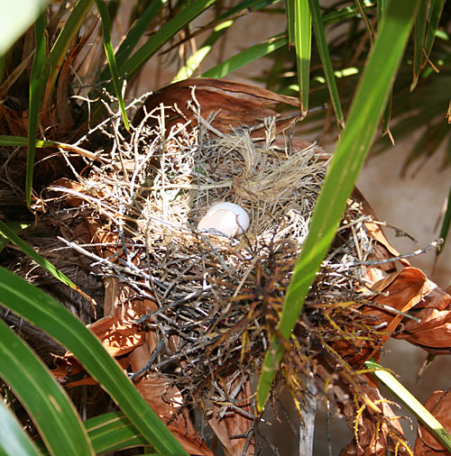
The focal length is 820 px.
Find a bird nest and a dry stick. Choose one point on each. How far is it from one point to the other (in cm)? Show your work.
Bird nest: at (213, 262), depth ≈ 47.5 cm
Dry stick: at (392, 259), depth ≈ 47.5 cm
Difference in the image plane ≈ 10.4 cm
Depth difference = 47.5 - 47.5 = 0.0 cm
Straight-line distance = √(difference in the image plane² + depth difference²) = √(10.4² + 0.0²) = 10.4 cm
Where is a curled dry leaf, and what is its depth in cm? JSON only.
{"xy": [218, 104], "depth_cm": 54.9}
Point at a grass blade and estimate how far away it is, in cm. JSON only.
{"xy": [34, 101], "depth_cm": 43.4}
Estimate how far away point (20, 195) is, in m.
0.550
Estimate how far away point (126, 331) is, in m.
0.474
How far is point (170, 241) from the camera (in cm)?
50.0
